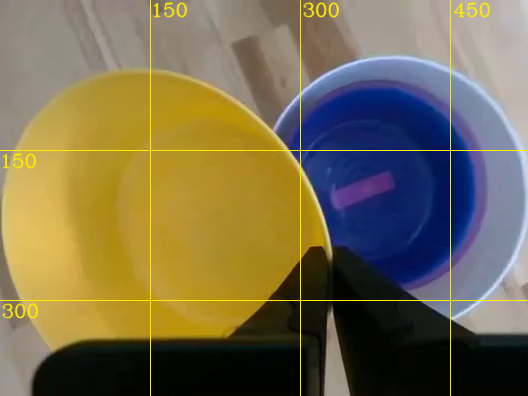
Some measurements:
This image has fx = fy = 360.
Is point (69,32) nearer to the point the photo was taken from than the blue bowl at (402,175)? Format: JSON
{"result": false}
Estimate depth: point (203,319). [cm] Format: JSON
{"result_cm": 15.3}
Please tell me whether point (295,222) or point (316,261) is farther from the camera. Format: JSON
{"result": "point (295,222)"}
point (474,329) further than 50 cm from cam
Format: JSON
{"result": false}
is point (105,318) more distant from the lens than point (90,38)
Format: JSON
{"result": false}
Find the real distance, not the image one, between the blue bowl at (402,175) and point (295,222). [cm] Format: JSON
{"result_cm": 13.6}
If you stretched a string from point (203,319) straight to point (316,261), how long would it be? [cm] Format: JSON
{"result_cm": 8.1}
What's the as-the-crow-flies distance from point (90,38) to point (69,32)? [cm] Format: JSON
{"result_cm": 1.6}
